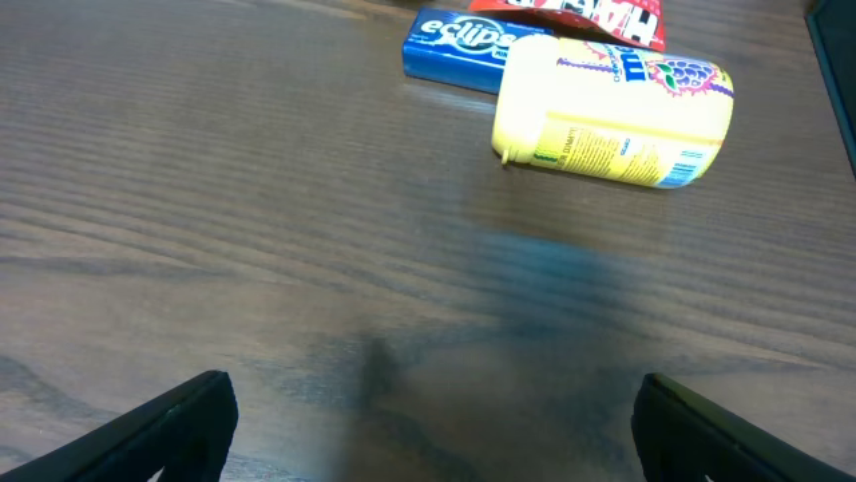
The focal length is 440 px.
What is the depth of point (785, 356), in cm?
17.7
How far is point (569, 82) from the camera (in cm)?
17.3
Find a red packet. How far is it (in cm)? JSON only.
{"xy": [629, 19], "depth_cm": 24.6}
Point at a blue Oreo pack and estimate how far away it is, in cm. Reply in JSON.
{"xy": [456, 44], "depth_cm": 23.0}
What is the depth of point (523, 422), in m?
0.166
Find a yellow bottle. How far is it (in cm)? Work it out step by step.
Location: (613, 113)
Edge pixels: (499, 94), (726, 130)
Size in the image = sqrt((726 - 499)**2 + (130 - 94)**2) = 230 px
Physical size ~ 9.2 cm
Distance from the camera = focal length * physical size / size in the image = 440 * 9.2 / 230 = 17.6 cm
